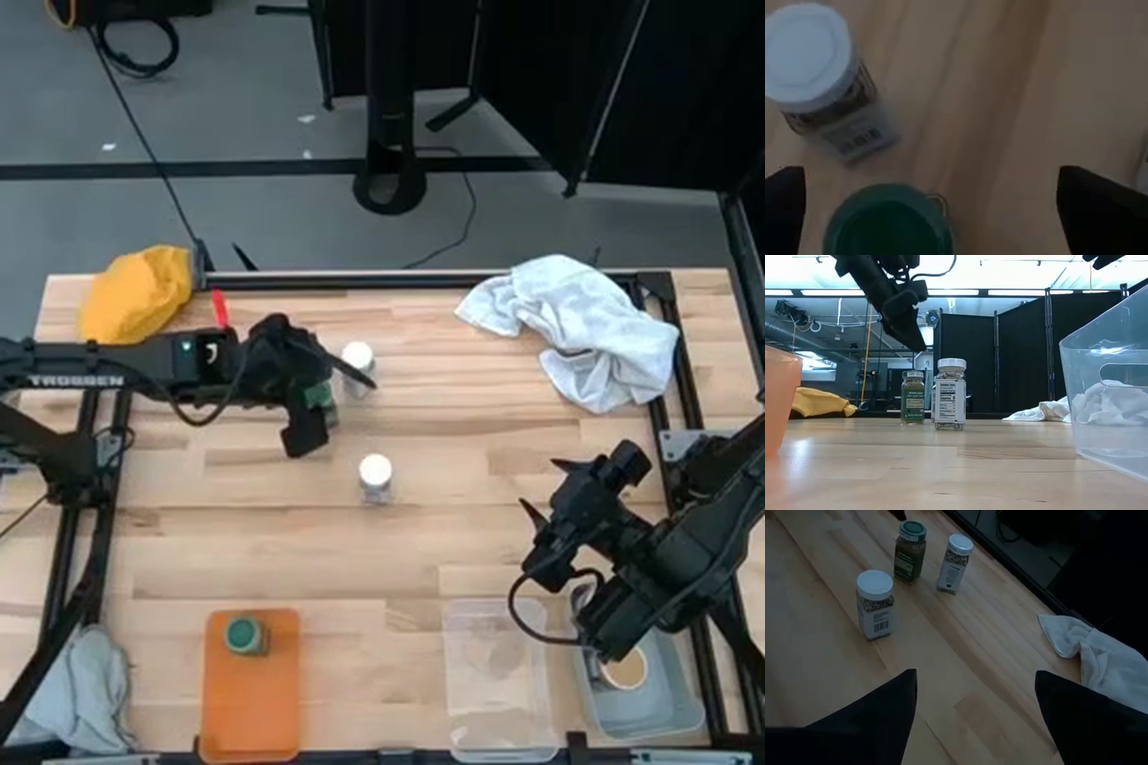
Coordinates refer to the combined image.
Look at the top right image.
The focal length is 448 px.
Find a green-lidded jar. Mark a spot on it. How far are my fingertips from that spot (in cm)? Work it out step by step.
Where the fingertips would meet: at (936, 189), depth ≈ 11.0 cm
Green-lidded jar: at (889, 248), depth ≈ 14.6 cm
Ahead = object depth − fingertip depth = 14.6 − 11.0 = 3.6 cm
Right of the fingertips ≈ -1.2 cm
Down from the fingertips ≈ 2.6 cm
Straight-line distance = √(ahead² + right² + down²) = √(3.6² + (-1.2)² + 2.6²) = 4.6 cm
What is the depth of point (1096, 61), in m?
0.266
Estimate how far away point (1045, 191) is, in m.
0.247
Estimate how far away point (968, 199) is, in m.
0.253
